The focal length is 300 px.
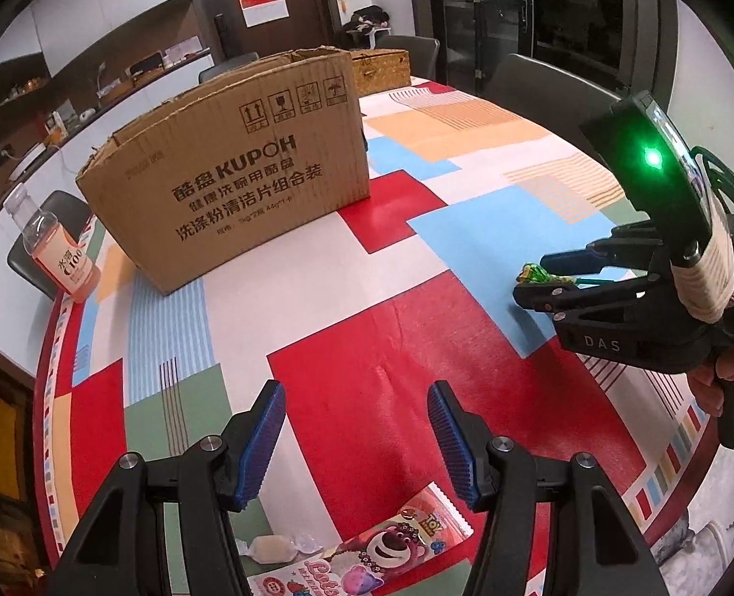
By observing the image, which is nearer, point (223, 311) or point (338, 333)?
point (338, 333)

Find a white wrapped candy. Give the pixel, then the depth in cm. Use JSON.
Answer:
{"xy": [270, 547], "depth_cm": 11.4}

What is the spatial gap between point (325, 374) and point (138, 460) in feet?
0.44

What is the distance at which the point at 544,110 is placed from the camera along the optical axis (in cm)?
45.4

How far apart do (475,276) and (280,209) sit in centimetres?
17.2

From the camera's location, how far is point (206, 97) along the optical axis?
0.477ft

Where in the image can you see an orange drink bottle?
(54, 247)

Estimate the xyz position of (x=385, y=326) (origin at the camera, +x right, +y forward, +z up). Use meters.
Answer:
(0.013, 0.203, -0.020)

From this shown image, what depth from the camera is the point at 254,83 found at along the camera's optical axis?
0.15 metres

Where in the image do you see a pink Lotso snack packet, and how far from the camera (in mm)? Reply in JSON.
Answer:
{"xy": [360, 558], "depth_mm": 109}

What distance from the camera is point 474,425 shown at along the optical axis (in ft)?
0.28

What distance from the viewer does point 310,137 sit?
0.21 meters

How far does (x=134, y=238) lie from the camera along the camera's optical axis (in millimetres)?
185

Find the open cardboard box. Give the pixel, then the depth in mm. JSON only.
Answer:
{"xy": [234, 184], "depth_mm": 206}

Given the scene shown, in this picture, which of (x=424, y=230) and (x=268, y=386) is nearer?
(x=268, y=386)

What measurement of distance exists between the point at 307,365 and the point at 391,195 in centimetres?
18.9

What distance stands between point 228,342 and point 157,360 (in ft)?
0.24

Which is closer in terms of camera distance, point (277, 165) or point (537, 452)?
point (537, 452)

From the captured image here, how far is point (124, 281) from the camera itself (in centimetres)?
27.5

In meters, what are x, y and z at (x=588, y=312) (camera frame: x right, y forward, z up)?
(0.104, 0.112, -0.005)

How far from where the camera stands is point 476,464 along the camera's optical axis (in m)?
0.07
